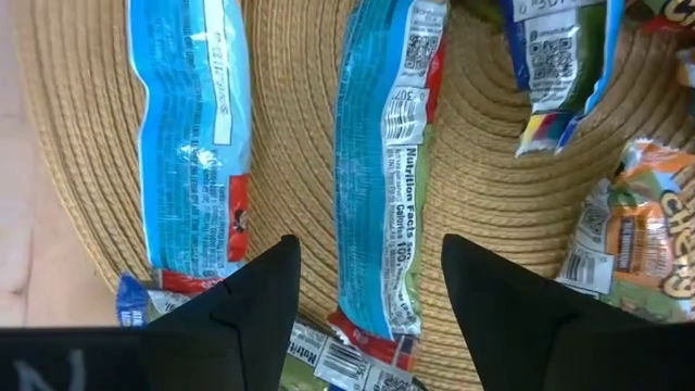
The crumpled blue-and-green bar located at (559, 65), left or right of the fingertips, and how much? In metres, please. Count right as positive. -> 0.044
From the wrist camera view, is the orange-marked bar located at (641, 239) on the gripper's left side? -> nope
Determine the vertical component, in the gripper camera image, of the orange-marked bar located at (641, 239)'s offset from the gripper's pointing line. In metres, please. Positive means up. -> 0.005
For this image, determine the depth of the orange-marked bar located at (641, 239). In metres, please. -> 0.105
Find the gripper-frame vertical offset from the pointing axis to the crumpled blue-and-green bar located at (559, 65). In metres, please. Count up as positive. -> 0.055
